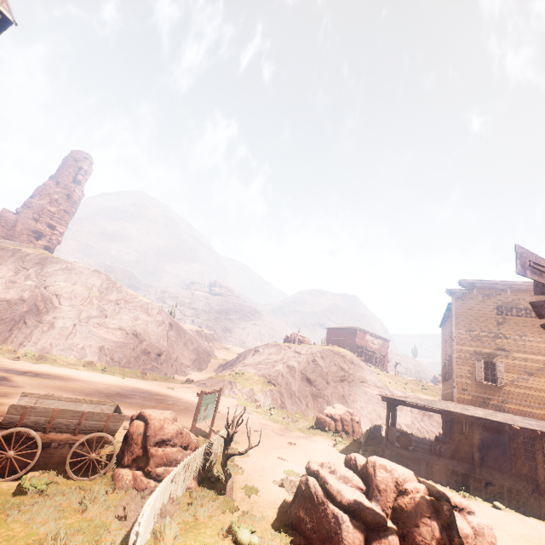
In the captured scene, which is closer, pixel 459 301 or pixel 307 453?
pixel 307 453

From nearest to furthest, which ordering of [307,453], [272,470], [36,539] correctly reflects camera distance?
[36,539]
[272,470]
[307,453]

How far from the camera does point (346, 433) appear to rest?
21703mm

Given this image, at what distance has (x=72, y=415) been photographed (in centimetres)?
743

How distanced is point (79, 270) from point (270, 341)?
4555 cm

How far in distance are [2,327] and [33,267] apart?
51.4 ft

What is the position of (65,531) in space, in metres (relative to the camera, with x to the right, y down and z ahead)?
(-3.80, 4.75, 5.00)

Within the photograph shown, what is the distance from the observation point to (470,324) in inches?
762

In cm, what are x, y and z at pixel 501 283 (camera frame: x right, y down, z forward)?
(1617, 81, 1927)

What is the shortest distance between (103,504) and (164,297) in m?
73.2

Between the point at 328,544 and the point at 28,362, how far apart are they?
2902cm

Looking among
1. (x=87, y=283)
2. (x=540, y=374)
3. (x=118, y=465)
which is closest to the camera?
(x=118, y=465)

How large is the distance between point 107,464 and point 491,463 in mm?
23265

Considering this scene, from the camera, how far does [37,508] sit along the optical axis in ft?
18.7

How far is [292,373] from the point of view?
33250mm

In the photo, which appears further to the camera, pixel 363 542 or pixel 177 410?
pixel 177 410

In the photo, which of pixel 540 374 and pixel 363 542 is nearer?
pixel 363 542

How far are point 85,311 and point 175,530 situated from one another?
1445 inches

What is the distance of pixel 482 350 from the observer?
18.5 metres

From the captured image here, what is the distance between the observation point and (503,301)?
19047 mm

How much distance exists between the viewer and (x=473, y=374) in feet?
59.7

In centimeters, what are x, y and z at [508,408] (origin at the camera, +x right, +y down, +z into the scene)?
(1461, 840, 1684)

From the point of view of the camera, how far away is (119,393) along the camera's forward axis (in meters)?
19.3
